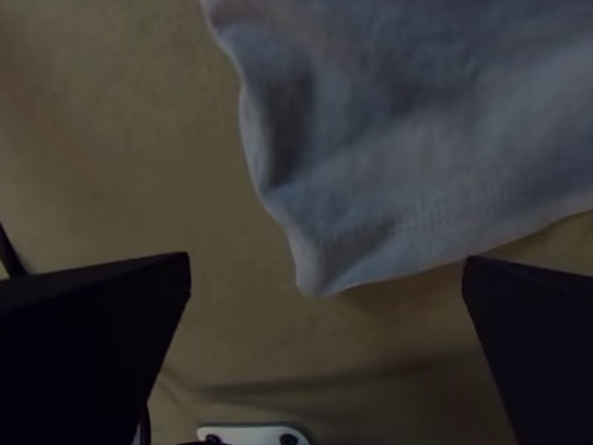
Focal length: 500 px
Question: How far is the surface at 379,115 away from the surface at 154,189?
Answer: About 8.2 centimeters.

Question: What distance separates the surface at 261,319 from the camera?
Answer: About 17.6 centimeters.

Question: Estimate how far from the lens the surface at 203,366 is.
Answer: About 19.8 centimeters.

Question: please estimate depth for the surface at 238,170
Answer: About 15.3 centimeters.

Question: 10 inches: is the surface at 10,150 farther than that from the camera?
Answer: No.

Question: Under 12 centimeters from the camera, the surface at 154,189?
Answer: No.

